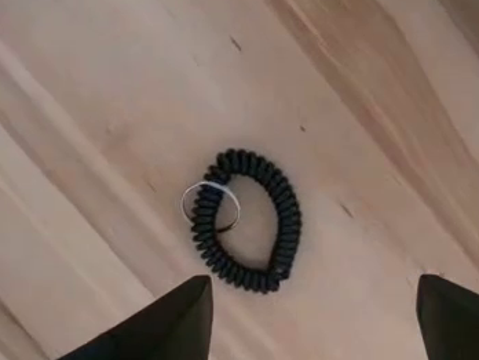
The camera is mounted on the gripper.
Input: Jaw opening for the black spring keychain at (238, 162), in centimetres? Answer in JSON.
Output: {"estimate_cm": 5.0}
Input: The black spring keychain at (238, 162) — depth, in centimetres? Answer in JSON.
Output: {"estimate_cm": 17.6}
